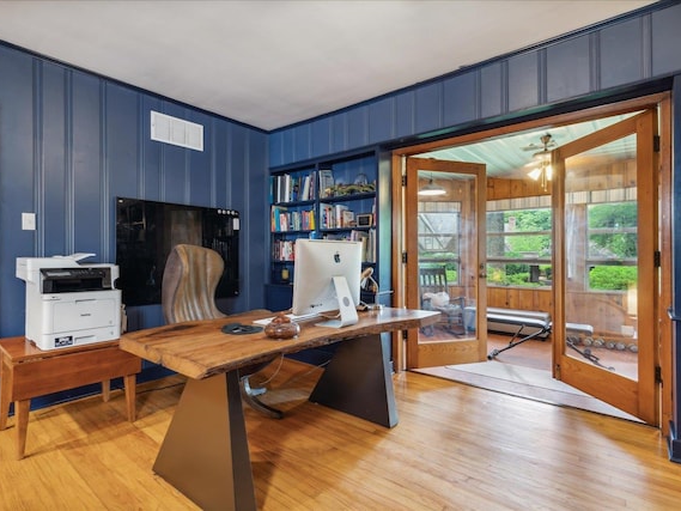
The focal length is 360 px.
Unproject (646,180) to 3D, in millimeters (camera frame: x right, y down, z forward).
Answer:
(2044, -504, 2505)

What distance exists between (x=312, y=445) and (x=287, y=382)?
113 centimetres

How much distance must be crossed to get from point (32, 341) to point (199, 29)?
226cm

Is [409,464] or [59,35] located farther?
[59,35]

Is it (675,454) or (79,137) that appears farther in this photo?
(79,137)

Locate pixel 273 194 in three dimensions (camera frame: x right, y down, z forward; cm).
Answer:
(-79, -72, 424)

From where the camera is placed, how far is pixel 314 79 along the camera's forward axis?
3056 millimetres

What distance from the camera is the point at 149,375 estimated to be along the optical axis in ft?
10.4

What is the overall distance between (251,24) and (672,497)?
3.39 meters

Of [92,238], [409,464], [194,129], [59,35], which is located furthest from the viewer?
[194,129]

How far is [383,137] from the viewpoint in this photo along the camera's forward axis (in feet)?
11.1

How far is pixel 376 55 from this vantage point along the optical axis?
270 centimetres

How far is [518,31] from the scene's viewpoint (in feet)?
8.05

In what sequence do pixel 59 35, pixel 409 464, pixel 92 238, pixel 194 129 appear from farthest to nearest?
pixel 194 129 > pixel 92 238 > pixel 59 35 > pixel 409 464

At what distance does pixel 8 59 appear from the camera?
2442 mm

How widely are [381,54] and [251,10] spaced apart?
0.98 metres

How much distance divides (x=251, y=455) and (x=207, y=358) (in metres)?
0.97

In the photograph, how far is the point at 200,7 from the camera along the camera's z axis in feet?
6.99

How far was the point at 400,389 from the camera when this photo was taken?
10.0 ft

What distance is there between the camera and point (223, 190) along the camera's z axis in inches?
149

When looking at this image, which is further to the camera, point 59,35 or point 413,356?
point 413,356

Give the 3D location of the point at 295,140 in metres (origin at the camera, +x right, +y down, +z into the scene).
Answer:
(-0.52, -1.29, 4.07)

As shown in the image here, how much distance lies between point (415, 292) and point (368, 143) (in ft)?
4.98
